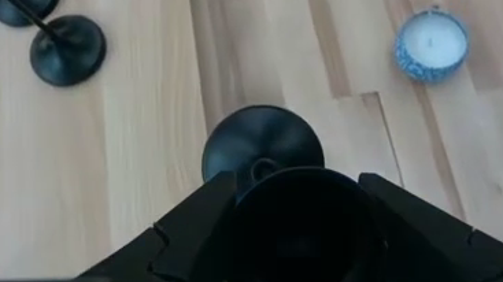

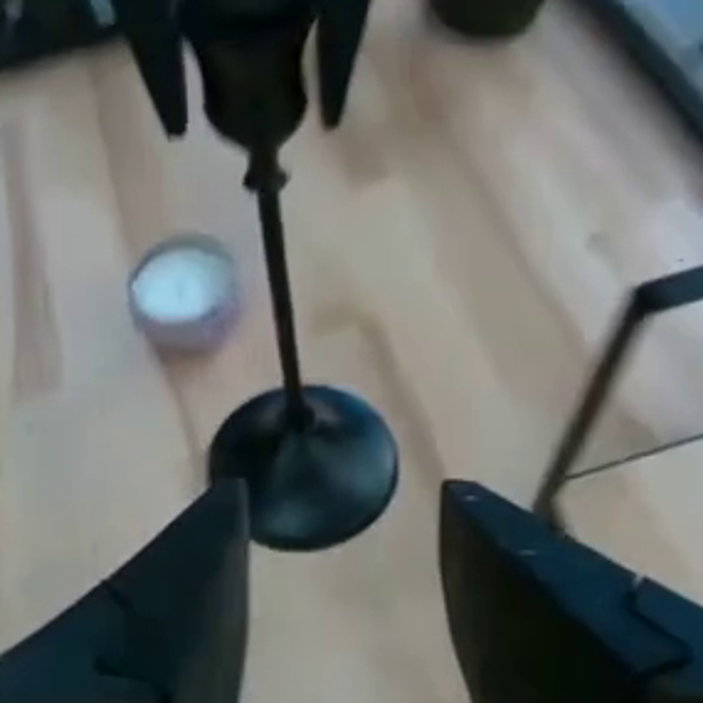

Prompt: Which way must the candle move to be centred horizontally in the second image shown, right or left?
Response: right

